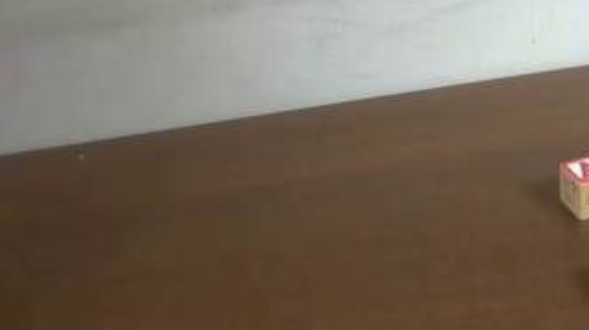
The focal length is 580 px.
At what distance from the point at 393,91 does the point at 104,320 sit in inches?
14.42

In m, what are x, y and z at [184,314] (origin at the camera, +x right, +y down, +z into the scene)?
(-0.069, 0.097, 0.392)

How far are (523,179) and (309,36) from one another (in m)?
0.283

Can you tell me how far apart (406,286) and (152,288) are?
7.10 inches

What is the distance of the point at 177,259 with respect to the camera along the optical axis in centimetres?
45.0

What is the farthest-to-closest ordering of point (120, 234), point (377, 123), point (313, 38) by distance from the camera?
point (313, 38) → point (377, 123) → point (120, 234)

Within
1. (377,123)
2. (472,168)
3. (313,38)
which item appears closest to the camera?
(472,168)

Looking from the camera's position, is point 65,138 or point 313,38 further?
point 65,138

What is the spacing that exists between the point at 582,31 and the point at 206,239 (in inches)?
16.79

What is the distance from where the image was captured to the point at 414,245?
1.286 feet

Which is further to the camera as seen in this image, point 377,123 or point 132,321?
point 377,123

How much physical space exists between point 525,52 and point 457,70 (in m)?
0.074

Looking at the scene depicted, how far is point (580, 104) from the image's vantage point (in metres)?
0.507

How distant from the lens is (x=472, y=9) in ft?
1.871

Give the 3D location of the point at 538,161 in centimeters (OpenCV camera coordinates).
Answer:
(19.6, -0.3, 44.2)

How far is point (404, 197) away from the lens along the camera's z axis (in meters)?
0.446

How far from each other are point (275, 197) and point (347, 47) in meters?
0.202

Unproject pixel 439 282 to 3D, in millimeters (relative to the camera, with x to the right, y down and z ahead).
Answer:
(91, 74, 354)

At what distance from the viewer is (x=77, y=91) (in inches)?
26.68

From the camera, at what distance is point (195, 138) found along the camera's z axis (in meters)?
0.637

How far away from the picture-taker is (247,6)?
603 mm

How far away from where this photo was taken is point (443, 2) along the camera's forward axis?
57.1 centimetres

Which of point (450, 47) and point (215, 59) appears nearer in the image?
point (450, 47)
